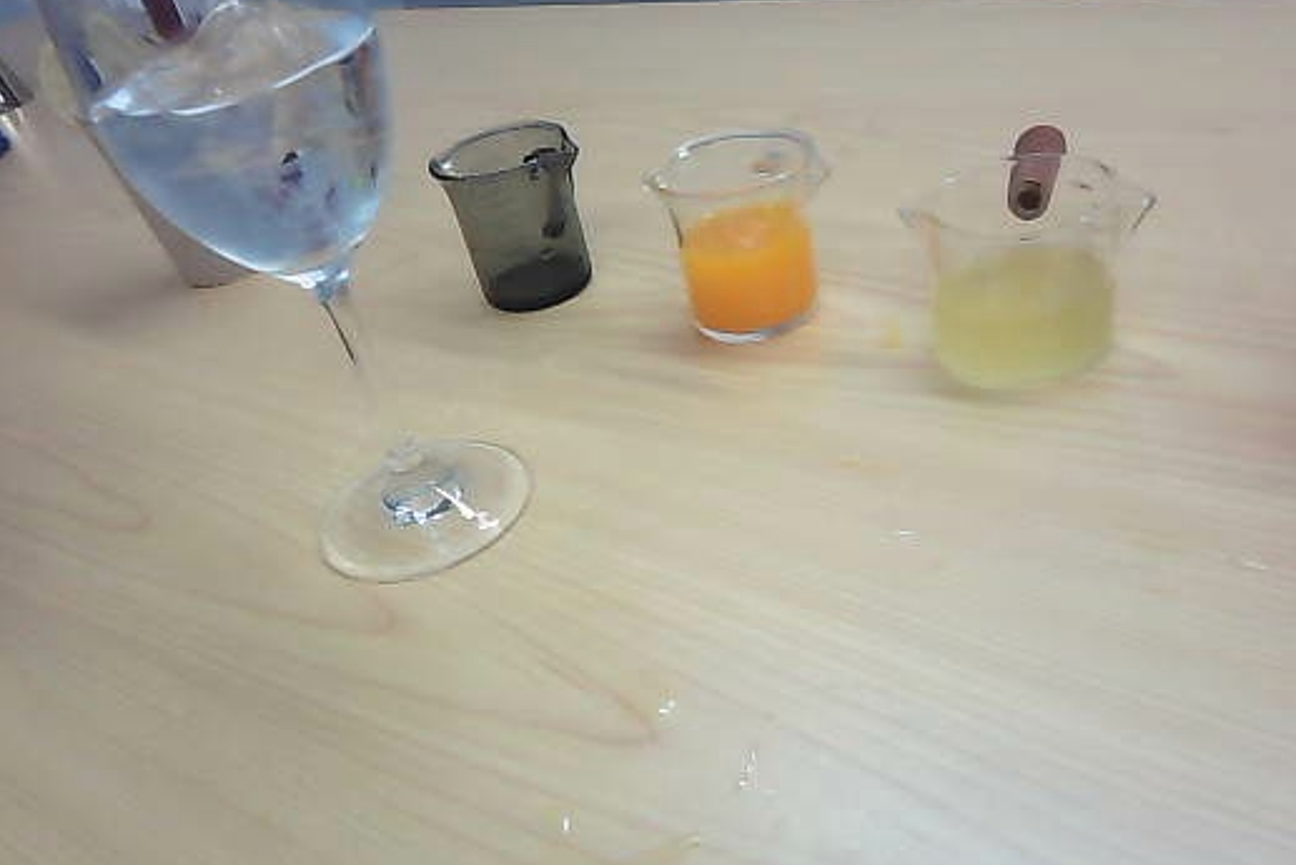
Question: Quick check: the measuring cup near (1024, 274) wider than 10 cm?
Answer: Nope.

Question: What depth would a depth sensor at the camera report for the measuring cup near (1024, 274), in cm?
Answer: About 37.2 cm from the camera.

